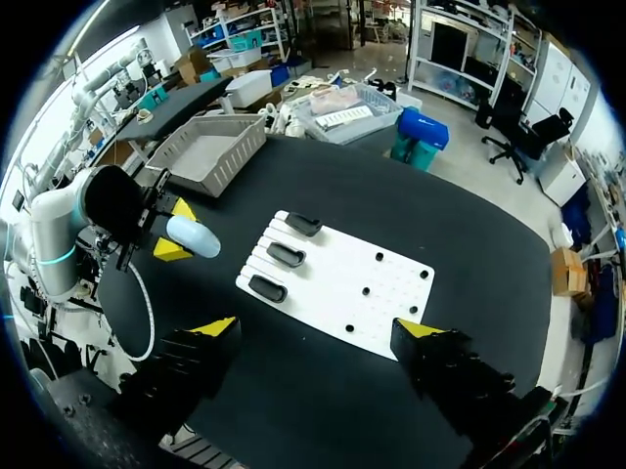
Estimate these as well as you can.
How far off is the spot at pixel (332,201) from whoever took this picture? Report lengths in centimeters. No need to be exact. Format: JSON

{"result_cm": 39}

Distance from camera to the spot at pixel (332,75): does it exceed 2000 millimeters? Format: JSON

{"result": false}

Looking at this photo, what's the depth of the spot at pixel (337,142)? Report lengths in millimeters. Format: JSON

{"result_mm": 630}

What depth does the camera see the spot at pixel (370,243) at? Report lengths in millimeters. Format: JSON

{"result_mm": 334}

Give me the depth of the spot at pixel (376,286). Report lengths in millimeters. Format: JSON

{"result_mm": 303}

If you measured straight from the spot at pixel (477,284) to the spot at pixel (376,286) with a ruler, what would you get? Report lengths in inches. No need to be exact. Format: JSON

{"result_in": 8}

